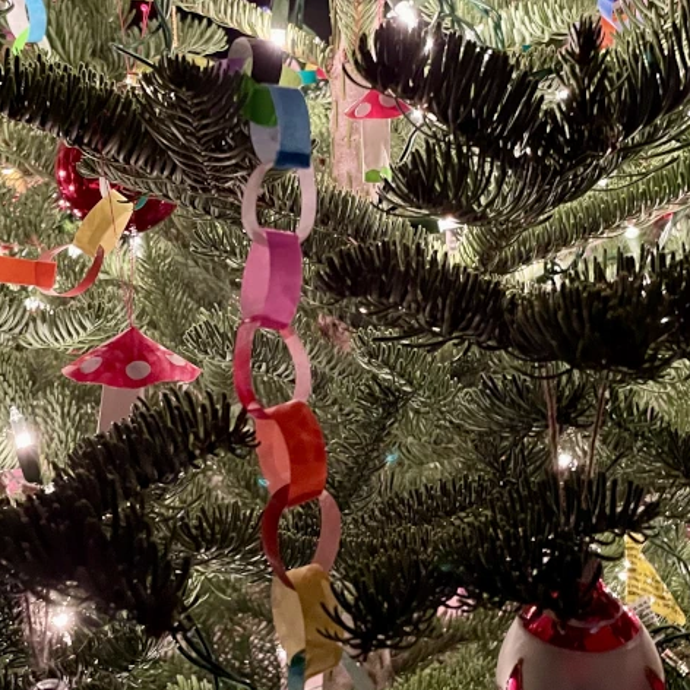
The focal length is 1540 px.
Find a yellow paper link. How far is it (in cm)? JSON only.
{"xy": [307, 617], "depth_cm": 56.6}
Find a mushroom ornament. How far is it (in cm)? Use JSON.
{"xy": [129, 372], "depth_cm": 84.7}
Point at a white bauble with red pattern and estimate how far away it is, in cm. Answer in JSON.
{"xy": [582, 689], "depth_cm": 65.3}
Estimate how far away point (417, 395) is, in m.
0.812
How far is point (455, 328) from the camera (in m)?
0.655
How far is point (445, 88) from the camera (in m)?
0.614
